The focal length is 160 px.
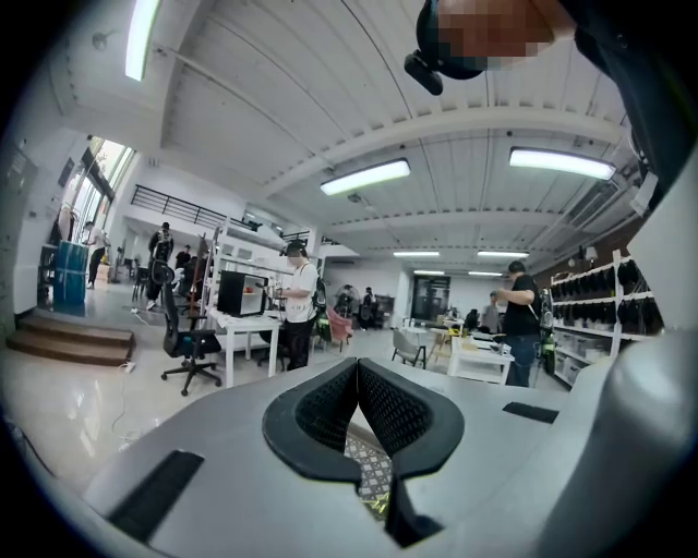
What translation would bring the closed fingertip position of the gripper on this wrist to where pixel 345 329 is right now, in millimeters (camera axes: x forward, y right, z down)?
(3066, -162, 967)

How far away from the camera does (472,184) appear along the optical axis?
1.81m

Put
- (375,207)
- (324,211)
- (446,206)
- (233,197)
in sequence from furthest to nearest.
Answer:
(233,197) → (324,211) → (375,207) → (446,206)

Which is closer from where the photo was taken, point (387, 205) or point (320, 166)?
point (320, 166)

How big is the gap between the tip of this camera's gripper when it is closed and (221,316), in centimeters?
189.9

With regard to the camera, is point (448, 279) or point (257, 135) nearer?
point (257, 135)

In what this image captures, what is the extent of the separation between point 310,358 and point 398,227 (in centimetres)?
301.4

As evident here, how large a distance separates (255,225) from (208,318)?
322.84 inches

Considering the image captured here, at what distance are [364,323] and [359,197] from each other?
12.889 ft

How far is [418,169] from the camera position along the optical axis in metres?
1.81

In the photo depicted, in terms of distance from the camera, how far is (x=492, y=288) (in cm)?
447.4

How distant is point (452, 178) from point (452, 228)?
1568 mm

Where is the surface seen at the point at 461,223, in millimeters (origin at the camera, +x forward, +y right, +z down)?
(2620, 1988, -996)

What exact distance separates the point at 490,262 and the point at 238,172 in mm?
6837

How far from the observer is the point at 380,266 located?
5.18m

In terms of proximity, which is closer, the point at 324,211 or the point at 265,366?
the point at 265,366

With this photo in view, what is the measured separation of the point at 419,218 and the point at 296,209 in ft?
8.19

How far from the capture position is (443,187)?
2.05 metres

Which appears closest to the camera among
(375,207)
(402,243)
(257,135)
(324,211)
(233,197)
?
(257,135)

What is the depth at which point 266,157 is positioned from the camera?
5.991 ft

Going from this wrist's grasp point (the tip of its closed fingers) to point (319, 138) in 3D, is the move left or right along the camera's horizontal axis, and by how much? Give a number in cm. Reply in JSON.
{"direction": "left", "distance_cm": 39.6}

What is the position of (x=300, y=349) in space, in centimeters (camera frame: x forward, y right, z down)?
(168.7, -57.7, 78.4)

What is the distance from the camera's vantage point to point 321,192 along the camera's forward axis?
264.9 cm

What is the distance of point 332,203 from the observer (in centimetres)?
298.4

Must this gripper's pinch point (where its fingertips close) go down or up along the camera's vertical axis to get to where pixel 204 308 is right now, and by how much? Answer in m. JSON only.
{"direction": "down", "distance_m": 0.400}

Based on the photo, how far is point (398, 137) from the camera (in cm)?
123.9

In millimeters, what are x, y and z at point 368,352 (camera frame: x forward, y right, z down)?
(3165, 305, 1509)
